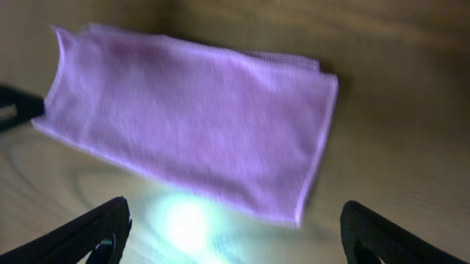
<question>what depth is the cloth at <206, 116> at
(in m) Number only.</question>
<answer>0.244</answer>
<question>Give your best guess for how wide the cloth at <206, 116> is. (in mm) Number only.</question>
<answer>149</answer>
